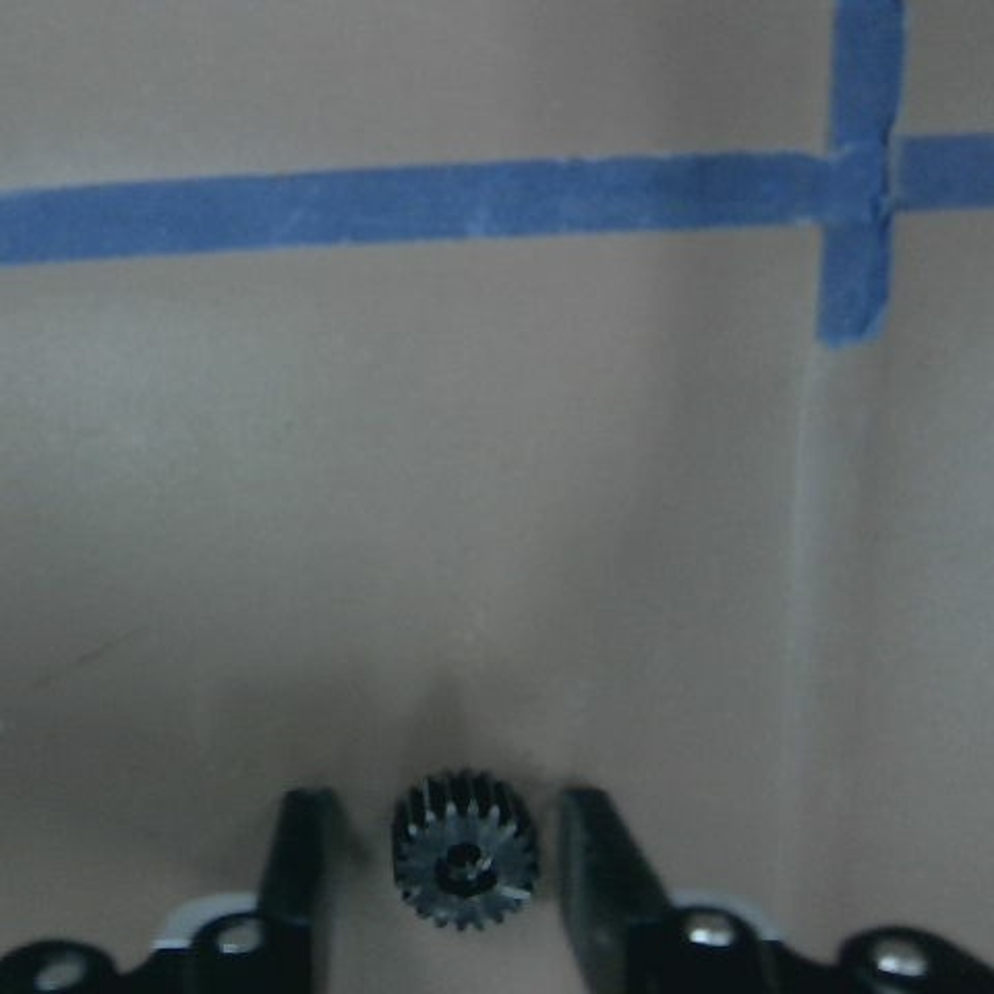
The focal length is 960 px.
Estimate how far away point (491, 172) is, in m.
0.131
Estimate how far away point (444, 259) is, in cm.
13.4
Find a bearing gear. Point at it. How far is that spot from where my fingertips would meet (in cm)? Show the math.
Where the fingertips would meet: at (444, 845), depth: about 16.0 cm
Bearing gear: at (462, 850), depth: about 13.7 cm
Ahead = object depth - fingertip depth = 13.7 - 16.0 = -2.3 cm
Right of the fingertips: about 0.1 cm
Down from the fingertips: about -0.8 cm
Total distance = sqrt(ahead^2 + right^2 + down^2) = sqrt((-2.3)^2 + 0.1^2 + (-0.8)^2) = 2.4 cm
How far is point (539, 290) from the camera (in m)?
0.135
